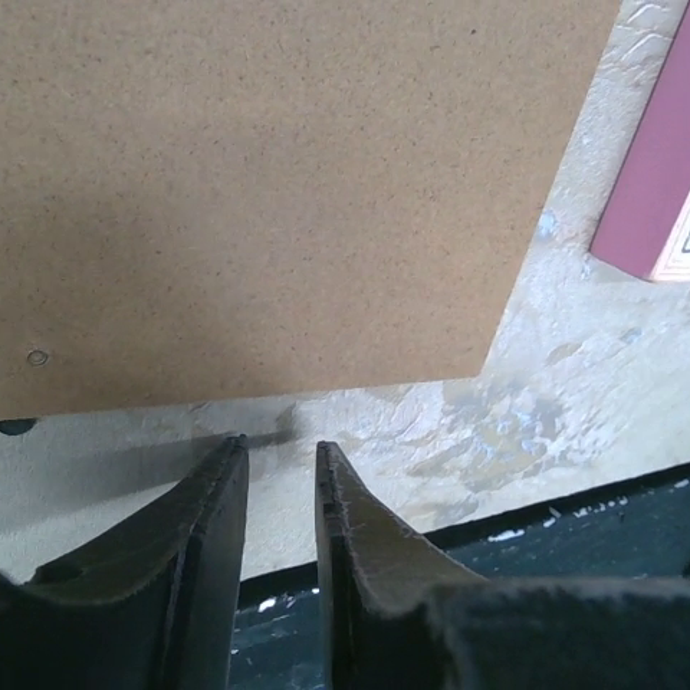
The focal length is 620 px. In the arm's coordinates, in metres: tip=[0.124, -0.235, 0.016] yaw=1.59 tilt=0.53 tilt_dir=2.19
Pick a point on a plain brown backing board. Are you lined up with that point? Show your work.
Plain brown backing board: pixel (199, 194)
Spot straight below the gripper: (270, 438)
Offset right in the picture ≈ -0.015 m
Offset up in the picture ≈ 0.065 m
Picture right, in the arm's axes = (cos(yaw), sin(yaw)) = (cos(1.59), sin(1.59)) = (-0.019, 1.000)
Picture up, in the arm's axes = (-sin(yaw), cos(yaw)) = (-1.000, -0.019)
Move = offset right × picture right + offset up × picture up = -0.015 × (-0.019, 1.000) + 0.065 × (-1.000, -0.019) = (-0.065, -0.016) m
Goal = tip + move = (0.124, -0.235) + (-0.065, -0.016) = (0.059, -0.251) m
Distance to move = √((-0.065)² + (-0.016)²) = 0.067 m
Lined up (within 0.02 m)? 0.067 ≥ 0.02, so no
